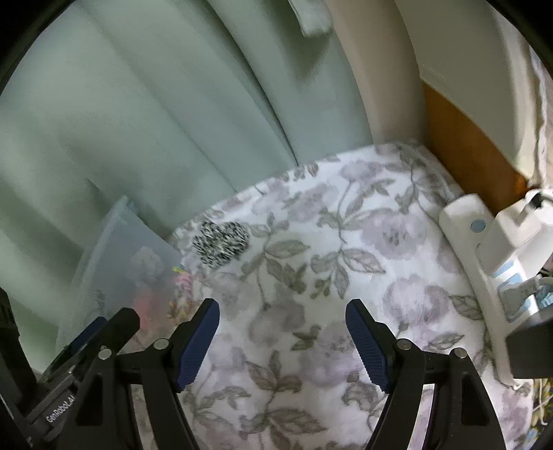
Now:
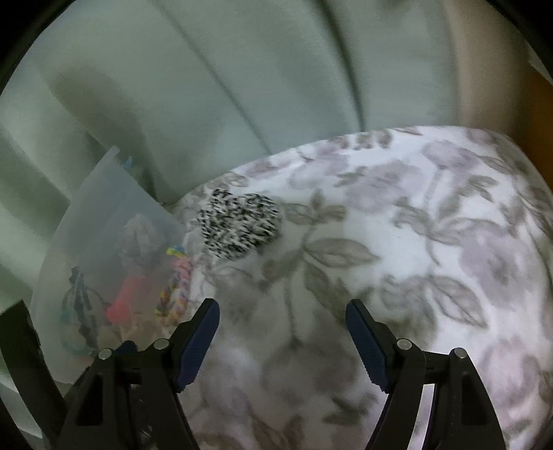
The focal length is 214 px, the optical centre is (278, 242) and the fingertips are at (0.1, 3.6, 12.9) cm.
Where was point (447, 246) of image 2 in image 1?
[352, 231]
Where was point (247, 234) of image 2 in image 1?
[228, 246]
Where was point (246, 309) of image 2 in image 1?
[233, 295]
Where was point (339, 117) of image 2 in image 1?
[279, 159]
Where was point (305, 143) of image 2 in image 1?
[260, 181]
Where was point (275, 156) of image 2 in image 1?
[240, 193]
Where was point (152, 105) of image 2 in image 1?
[147, 162]
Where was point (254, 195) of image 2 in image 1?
[229, 222]
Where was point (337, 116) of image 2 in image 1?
[277, 159]
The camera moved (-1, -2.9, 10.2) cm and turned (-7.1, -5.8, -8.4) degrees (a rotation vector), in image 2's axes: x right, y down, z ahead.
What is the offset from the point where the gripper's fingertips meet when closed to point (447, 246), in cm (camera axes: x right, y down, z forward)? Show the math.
Match in image 1: (352, 231)
Lens distortion: too large to triangulate
Estimated depth ~ 11.4 cm
Right of the camera ~ 11.7 cm
Down from the camera ~ 0.3 cm
Offset = (right, down, depth) - fingertips = (11.7, 0.3, 11.4) - (0.1, 3.6, 12.9) = (11.6, -3.3, -1.5) cm
Is that point where the fingertips would close? no
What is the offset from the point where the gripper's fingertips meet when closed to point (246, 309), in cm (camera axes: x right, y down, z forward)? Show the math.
Match in image 1: (233, 295)
Lens distortion: small
Without the rotation = (233, 295) rotated by (7.1, 5.8, 8.4) degrees = (251, 262)
Parallax in y = 262 - 309 = -47 px
Pixels from centre = 262 - 242 = 20 px
Depth = (focal length * move down - pixels from centre * move ahead) / parallax = (214 * (-2.9) - 20 * 10.2) / (-47) = (-620.6 - 204) / (-47) = -824.6 / (-47) = 17.5 cm
Right of the camera ~ -2.8 cm
Down from the camera ~ 5.8 cm
Offset = (right, down, depth) - fingertips = (-2.8, 5.8, 17.5) - (0.1, 3.6, 12.9) = (-2.9, 2.2, 4.6) cm
Is that point where the fingertips would close? no
